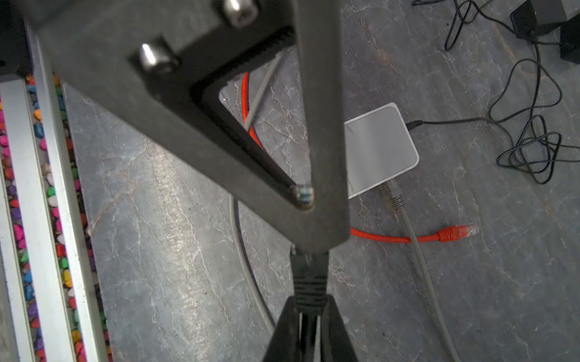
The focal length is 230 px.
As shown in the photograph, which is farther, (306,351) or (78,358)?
(78,358)

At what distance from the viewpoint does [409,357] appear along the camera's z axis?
236 mm

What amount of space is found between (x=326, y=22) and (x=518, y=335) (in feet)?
1.227

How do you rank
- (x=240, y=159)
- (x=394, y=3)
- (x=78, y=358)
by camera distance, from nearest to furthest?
(x=240, y=159) → (x=78, y=358) → (x=394, y=3)

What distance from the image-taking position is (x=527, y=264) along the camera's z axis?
254mm

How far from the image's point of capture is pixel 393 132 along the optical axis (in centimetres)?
23.8

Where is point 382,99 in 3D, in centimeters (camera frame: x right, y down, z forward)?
(10.9, -9.1, 26.4)

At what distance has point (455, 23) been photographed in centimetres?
28.3

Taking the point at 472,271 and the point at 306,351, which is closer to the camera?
the point at 306,351

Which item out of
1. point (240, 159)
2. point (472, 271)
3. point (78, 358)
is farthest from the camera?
point (472, 271)

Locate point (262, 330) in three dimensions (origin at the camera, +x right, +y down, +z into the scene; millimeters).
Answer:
(-26, 137, 230)

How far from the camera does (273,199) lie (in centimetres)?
6.7

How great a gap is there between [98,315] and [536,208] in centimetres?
48.9

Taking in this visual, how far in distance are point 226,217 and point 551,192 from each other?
1.296 ft

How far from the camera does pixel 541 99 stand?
28.0cm

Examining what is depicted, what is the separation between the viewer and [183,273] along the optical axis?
0.233 metres

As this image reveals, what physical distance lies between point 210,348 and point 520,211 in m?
0.374

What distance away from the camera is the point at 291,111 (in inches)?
10.08

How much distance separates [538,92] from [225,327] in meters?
0.464

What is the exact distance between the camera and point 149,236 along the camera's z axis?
0.235 metres

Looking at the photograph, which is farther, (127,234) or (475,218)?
(475,218)

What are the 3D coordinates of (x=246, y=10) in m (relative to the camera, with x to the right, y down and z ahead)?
(-0.009, -0.033, 0.048)

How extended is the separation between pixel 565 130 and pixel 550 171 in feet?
0.253
